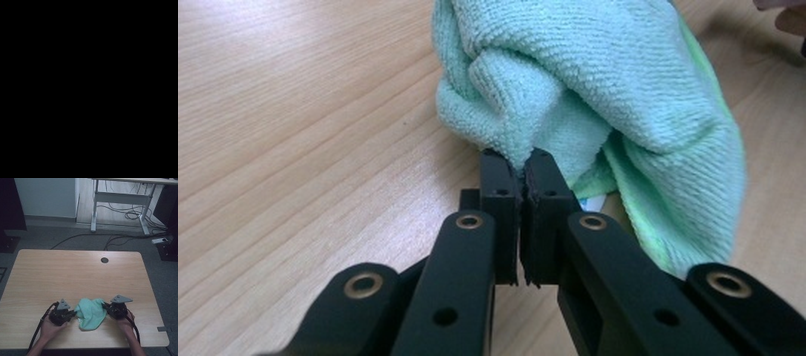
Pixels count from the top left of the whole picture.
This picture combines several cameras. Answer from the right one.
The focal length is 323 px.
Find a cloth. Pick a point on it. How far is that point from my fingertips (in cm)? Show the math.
Where the fingertips would meet: pixel (506, 164), depth: about 10.8 cm
Cloth: pixel (593, 97), depth: about 9.8 cm
Ahead = object depth - fingertip depth = 9.8 - 10.8 = -1.0 cm
Right of the fingertips: about 2.6 cm
Down from the fingertips: about -2.0 cm
Total distance = sqrt(ahead^2 + right^2 + down^2) = sqrt((-1.0)^2 + 2.6^2 + (-2.0)^2) = 3.4 cm
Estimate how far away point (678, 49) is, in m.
0.103
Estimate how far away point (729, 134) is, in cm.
10.0
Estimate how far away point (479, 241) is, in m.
0.069
